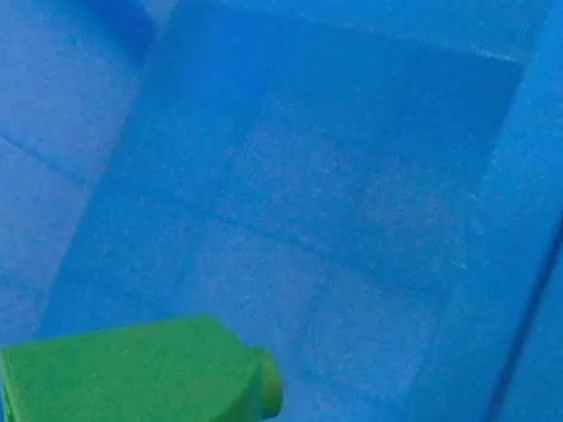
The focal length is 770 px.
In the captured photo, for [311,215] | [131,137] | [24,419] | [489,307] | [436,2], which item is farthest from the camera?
[131,137]

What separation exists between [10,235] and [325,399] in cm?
10.1

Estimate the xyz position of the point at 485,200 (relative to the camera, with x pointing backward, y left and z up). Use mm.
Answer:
(-108, -26, 1)

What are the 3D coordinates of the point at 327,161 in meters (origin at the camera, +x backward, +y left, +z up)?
(-0.231, -0.013, 0.014)

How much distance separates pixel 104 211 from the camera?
24.5cm

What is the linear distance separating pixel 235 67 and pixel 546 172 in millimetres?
154

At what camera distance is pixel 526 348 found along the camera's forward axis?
0.101m

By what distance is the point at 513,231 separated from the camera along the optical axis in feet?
0.346

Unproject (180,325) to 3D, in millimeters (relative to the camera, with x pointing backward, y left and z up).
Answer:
(-96, 13, -14)

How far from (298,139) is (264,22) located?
4.1cm

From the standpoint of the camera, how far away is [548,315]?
0.101m

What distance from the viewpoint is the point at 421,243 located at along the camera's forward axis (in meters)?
0.219

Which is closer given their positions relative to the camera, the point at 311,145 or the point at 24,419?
the point at 24,419

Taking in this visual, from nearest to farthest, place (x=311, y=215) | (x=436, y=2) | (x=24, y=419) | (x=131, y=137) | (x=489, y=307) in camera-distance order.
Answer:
(x=24, y=419) → (x=489, y=307) → (x=436, y=2) → (x=311, y=215) → (x=131, y=137)

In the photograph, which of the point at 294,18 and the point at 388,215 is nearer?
the point at 388,215

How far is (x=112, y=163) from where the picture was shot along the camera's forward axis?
0.816 ft

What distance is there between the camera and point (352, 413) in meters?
0.211

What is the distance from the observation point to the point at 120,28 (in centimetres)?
23.4

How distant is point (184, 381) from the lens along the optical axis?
8.4 cm

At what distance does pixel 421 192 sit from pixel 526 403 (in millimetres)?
127

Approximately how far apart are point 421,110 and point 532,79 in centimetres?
11.7

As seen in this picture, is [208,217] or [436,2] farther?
[208,217]

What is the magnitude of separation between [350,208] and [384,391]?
0.052 meters
